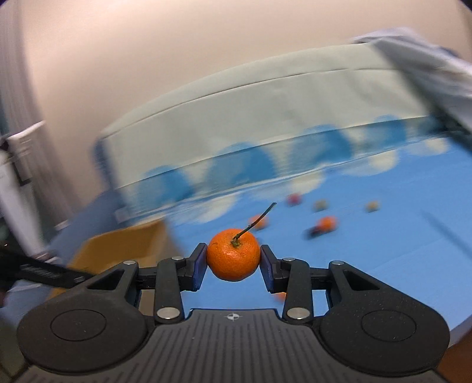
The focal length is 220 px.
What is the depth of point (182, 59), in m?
0.762
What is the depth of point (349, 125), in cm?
68.0
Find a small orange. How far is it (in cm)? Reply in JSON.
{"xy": [232, 262], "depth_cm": 12.4}
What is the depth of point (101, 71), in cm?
77.2
